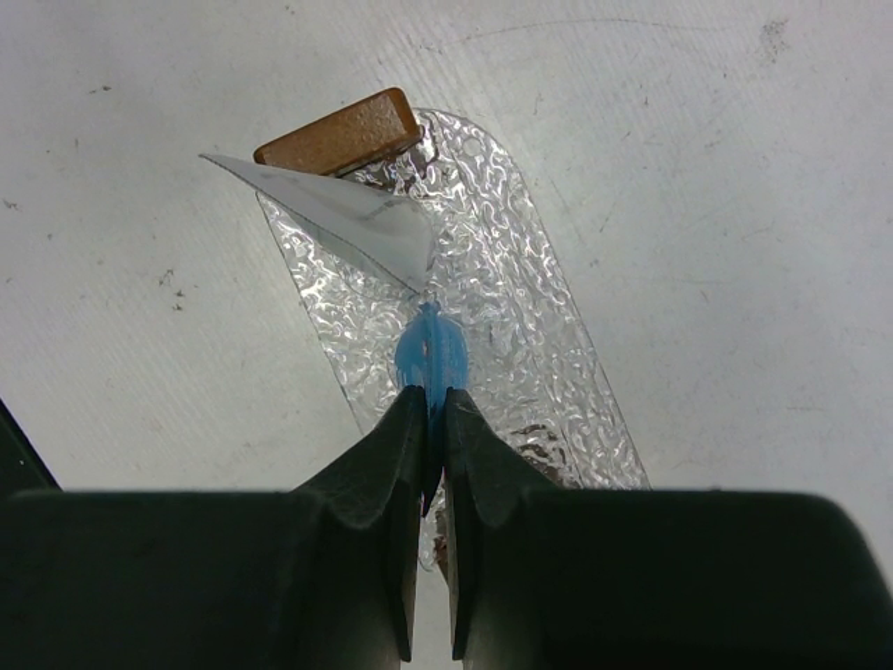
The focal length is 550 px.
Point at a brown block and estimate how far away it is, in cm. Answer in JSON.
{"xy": [373, 129], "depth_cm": 19.3}
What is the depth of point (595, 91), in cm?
26.7
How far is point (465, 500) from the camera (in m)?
0.078
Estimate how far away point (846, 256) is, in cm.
27.5
